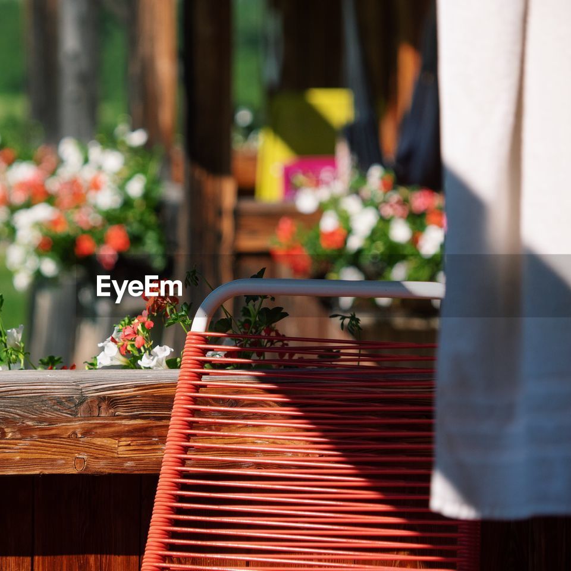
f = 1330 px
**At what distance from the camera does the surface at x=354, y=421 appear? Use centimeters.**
219.6

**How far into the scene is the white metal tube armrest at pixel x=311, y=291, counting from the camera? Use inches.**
86.7

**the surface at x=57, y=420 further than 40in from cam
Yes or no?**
Yes.

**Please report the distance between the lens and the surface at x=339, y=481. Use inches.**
86.4

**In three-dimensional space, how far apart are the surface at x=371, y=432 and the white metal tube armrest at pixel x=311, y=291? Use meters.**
0.253

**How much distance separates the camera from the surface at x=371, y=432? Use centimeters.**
219.7

